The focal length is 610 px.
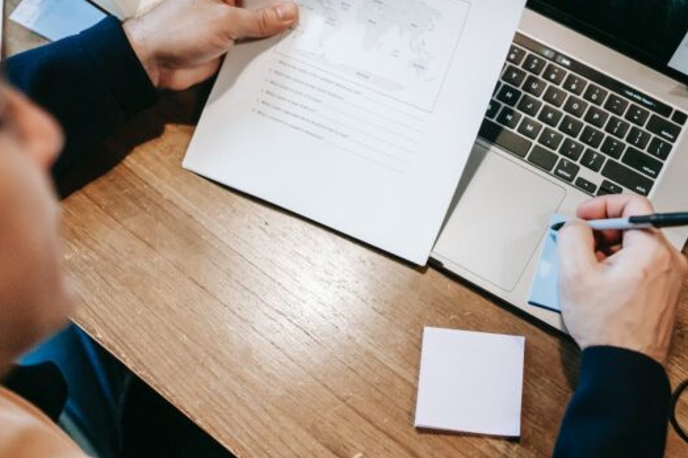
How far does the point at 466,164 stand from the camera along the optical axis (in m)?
0.66

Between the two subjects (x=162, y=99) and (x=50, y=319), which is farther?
(x=162, y=99)

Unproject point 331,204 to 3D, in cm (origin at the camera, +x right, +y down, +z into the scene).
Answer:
(-1, -3, 65)

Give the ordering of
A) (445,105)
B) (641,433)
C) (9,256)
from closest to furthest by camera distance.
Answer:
(9,256), (641,433), (445,105)

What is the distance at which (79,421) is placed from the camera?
0.72 meters

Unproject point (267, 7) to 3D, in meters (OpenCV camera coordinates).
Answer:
(-0.08, -0.24, 0.66)

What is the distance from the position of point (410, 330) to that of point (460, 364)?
2.3 inches

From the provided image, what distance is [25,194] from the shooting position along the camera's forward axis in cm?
29

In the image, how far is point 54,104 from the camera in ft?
2.06

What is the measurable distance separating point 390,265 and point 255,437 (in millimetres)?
218

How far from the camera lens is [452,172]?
628mm

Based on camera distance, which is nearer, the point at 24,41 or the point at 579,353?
the point at 579,353

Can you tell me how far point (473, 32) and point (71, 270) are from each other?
478 millimetres

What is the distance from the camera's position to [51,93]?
2.06ft

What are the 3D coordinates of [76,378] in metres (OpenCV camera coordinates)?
(-0.34, 0.19, 0.78)

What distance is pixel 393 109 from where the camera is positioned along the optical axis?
25.3 inches

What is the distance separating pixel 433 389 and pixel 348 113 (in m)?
0.30

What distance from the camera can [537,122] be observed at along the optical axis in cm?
67

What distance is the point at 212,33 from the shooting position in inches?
25.6

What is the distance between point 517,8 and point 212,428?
0.50 meters

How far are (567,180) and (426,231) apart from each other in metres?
0.16

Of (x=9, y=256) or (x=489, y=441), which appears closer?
(x=9, y=256)

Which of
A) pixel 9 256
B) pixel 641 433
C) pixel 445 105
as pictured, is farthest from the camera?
pixel 445 105
